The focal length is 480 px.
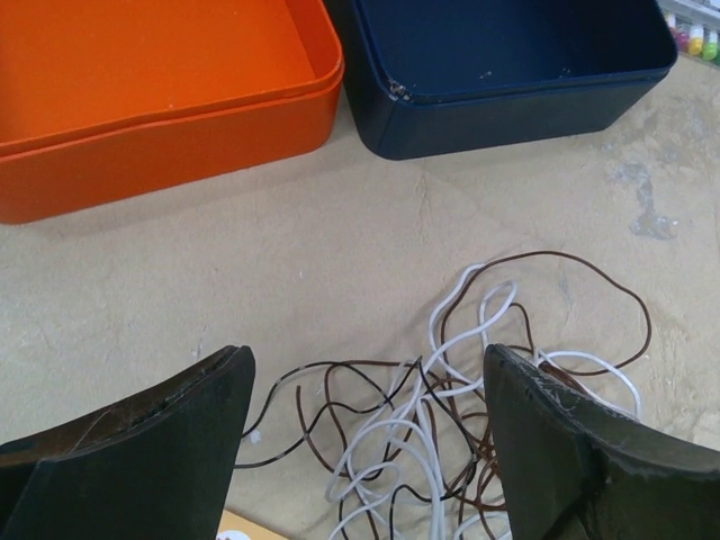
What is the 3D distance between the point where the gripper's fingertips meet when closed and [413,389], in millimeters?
106

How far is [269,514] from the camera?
21.9 centimetres

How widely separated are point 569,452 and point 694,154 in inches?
13.20

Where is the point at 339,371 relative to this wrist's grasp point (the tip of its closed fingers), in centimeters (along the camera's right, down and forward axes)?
(-1.2, 2.4, 9.4)

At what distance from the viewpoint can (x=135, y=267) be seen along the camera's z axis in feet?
0.794

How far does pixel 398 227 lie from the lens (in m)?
0.270

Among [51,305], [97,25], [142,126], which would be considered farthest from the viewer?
[97,25]

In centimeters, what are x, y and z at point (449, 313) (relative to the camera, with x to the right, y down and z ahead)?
(4.9, 2.3, 25.9)

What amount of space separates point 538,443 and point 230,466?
79 mm

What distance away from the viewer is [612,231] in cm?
29.2

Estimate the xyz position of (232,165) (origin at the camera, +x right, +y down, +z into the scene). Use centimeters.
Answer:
(-6.6, -5.4, 25.8)

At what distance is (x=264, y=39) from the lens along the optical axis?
288 mm

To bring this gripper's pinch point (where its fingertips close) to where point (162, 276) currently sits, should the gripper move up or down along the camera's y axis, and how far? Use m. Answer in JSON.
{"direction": "up", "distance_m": 0.023}

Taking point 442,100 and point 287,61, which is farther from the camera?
point 287,61

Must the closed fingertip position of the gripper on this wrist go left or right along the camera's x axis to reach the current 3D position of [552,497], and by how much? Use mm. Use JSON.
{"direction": "right", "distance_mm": 33}

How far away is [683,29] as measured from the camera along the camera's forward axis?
341 millimetres

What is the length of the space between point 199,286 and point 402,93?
135 mm

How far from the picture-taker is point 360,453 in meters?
0.233

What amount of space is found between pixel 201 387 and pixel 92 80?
227 millimetres

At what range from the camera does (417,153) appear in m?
0.277

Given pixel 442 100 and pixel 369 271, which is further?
pixel 369 271

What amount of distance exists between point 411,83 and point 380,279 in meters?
0.127

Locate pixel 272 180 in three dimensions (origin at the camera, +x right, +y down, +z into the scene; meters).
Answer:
(-0.047, -0.048, 0.266)

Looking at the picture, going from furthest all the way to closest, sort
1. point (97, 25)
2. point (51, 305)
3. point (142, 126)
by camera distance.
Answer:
point (97, 25) > point (51, 305) > point (142, 126)

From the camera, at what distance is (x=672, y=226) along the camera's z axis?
0.301 metres

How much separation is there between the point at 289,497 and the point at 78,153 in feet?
0.573

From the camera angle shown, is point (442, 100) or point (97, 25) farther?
point (97, 25)
